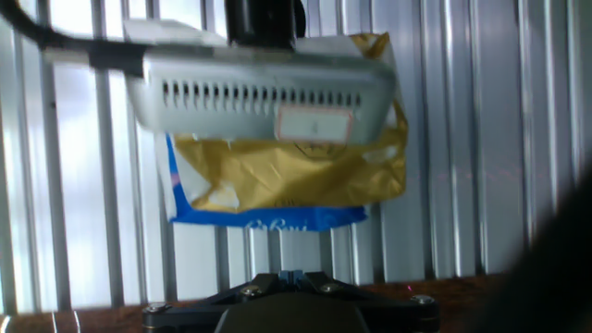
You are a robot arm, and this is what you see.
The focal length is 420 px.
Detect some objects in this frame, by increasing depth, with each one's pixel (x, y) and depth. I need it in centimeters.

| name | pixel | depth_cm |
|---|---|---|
| white vented device | [205, 92] | 13.0 |
| gold foil bag | [241, 175] | 24.6 |
| blue plastic bag | [298, 218] | 28.7 |

